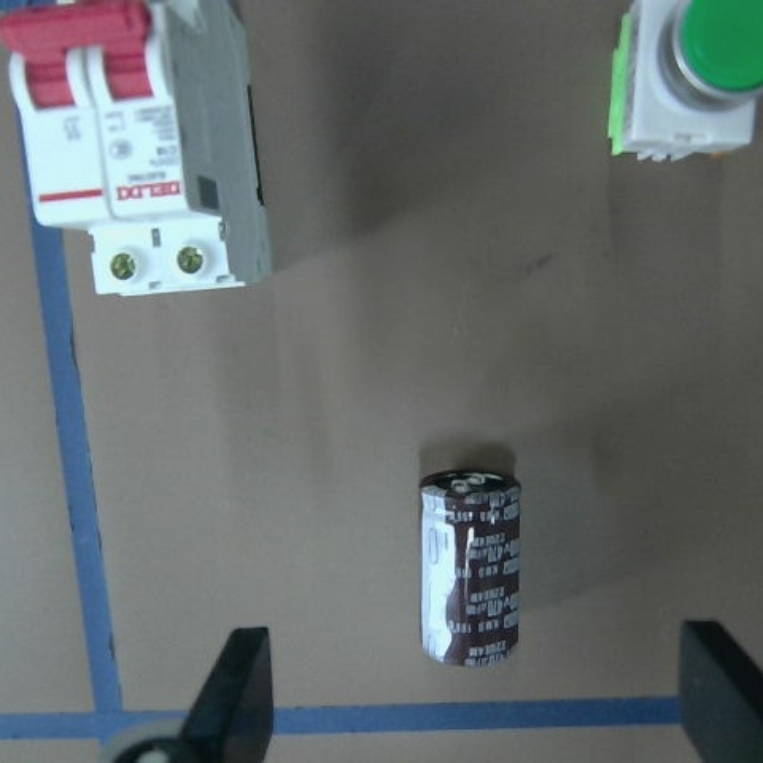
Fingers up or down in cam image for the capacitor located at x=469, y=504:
Up.
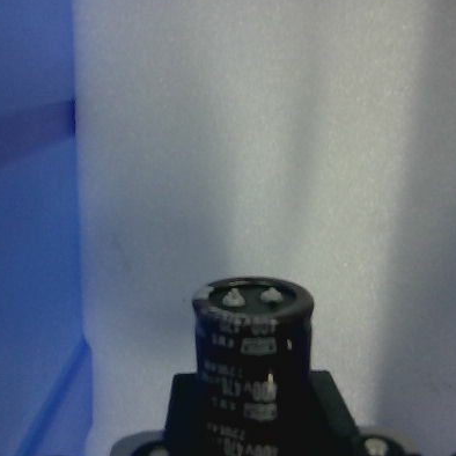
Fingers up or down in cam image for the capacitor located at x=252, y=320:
Up.
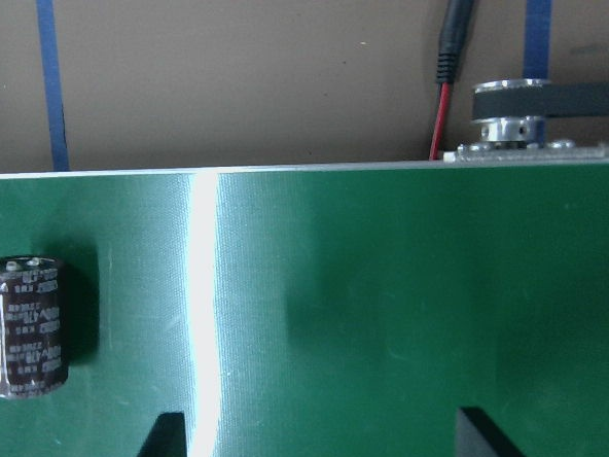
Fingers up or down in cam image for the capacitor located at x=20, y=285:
Up.
